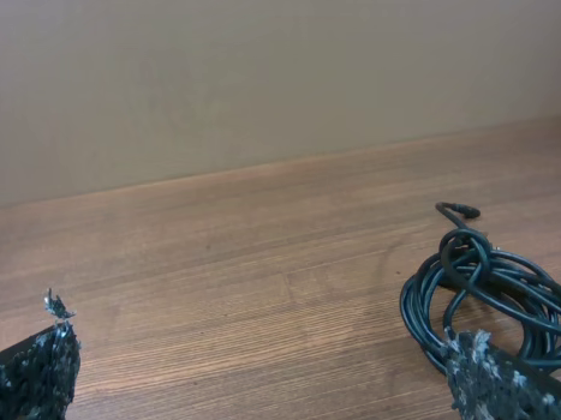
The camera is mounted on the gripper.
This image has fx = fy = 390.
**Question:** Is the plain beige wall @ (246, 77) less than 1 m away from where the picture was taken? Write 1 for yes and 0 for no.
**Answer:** 1

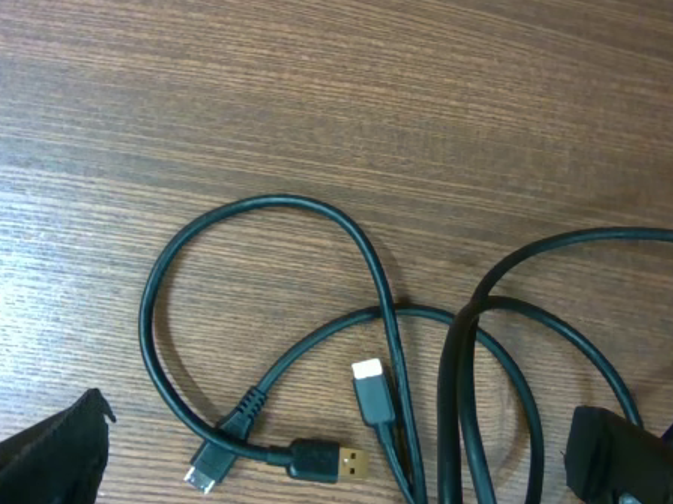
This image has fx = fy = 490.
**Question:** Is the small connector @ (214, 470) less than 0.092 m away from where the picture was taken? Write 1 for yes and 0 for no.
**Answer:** 0

